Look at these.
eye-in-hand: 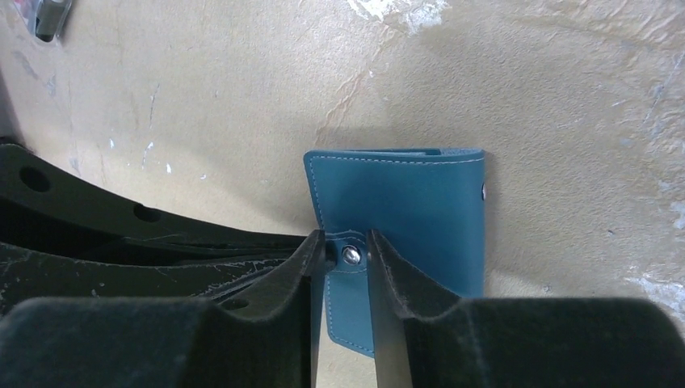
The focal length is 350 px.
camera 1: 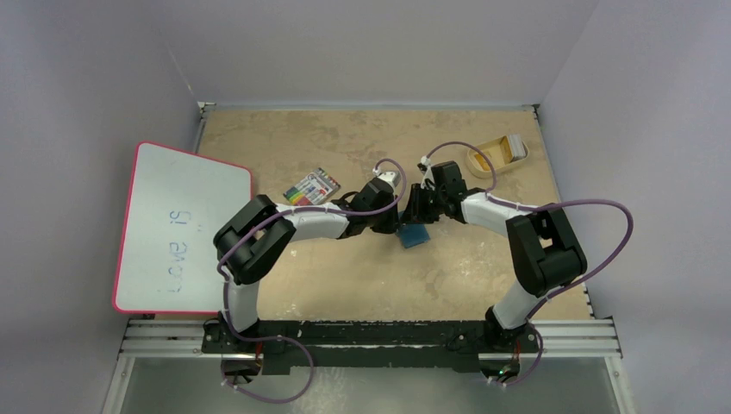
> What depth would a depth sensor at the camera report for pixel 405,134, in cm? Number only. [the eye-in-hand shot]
14.6
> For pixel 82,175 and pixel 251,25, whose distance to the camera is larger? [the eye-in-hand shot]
pixel 82,175
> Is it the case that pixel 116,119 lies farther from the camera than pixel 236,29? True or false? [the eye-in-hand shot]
true
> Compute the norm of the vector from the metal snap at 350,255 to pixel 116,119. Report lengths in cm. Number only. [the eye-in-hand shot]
21.8
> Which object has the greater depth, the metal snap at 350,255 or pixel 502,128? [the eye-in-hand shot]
metal snap at 350,255
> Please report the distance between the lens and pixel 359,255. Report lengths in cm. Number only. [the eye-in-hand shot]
15.6
